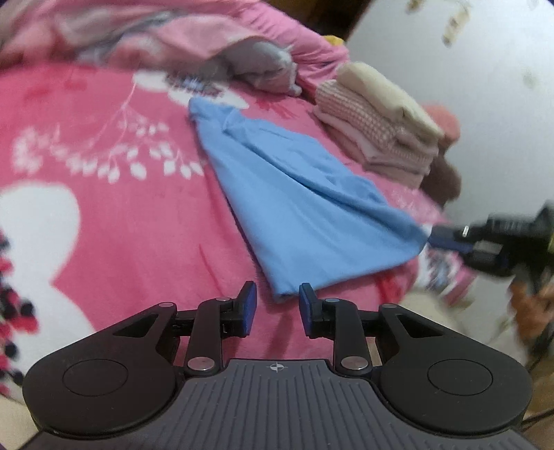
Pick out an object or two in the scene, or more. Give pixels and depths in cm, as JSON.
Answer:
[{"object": "light blue garment", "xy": [304, 208], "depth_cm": 24.1}, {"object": "pink flowered blanket", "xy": [121, 225], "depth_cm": 15.6}]

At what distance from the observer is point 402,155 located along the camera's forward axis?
0.548m

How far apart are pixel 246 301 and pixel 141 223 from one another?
10.4cm

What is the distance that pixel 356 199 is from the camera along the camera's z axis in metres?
0.267

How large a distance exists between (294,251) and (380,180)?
1.404 ft

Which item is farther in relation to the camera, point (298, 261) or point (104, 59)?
point (104, 59)

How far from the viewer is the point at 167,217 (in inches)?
7.24

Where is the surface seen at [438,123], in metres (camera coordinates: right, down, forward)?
(0.539, -0.345, 0.692)

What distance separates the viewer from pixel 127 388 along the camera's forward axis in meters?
0.048

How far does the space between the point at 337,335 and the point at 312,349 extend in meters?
0.097

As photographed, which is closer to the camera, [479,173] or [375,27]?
[479,173]

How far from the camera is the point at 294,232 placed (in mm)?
211

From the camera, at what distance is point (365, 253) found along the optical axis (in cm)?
23.8

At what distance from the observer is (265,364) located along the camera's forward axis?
6.4 centimetres

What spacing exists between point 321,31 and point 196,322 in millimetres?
3103

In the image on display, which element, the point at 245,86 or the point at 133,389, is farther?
the point at 245,86

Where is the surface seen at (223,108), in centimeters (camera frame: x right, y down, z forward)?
(-7.2, -15.7, 31.5)

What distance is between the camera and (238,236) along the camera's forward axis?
0.201 meters
